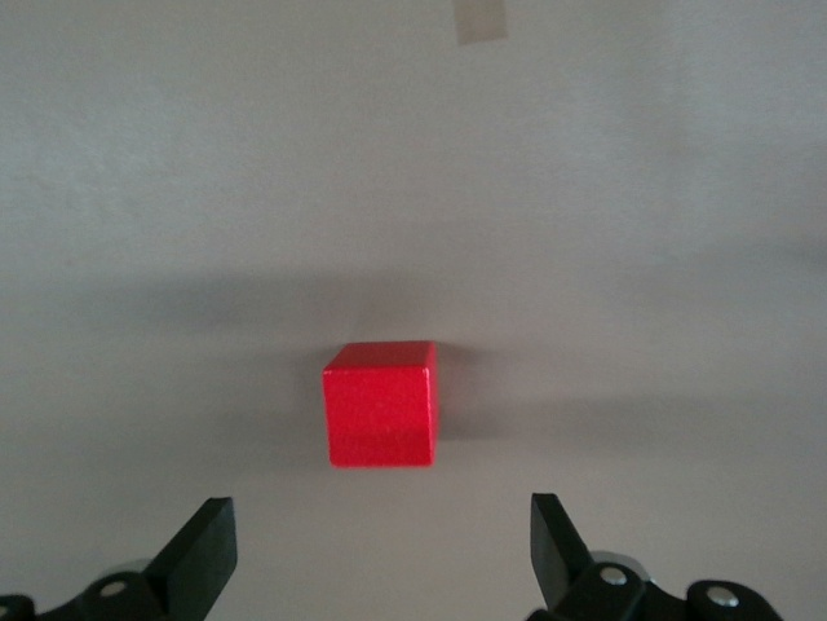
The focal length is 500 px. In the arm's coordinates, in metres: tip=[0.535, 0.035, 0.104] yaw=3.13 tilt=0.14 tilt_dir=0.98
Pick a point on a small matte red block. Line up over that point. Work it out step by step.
Small matte red block: pixel (380, 384)
Where the gripper would land: (406, 420)
Gap right in the image ≈ -0.012 m
Gap up in the image ≈ 0.017 m
Image right, in the arm's axes = (cos(yaw), sin(yaw)) = (cos(3.13), sin(3.13)) = (-1.000, 0.012)
Image up, in the arm's axes = (-sin(yaw), cos(yaw)) = (-0.012, -1.000)
Move = gap right · image right + gap up · image up = -0.012 · (-1.000, 0.012) + 0.017 · (-0.012, -1.000) = (0.012, -0.017) m
Goal = tip + move = (0.535, 0.035) + (0.012, -0.017) = (0.547, 0.018) m
Length of the move = √(0.012² + (-0.017)²) = 0.021 m
Lined up already (within 0.02 m)? 0.021 ≥ 0.02, so no
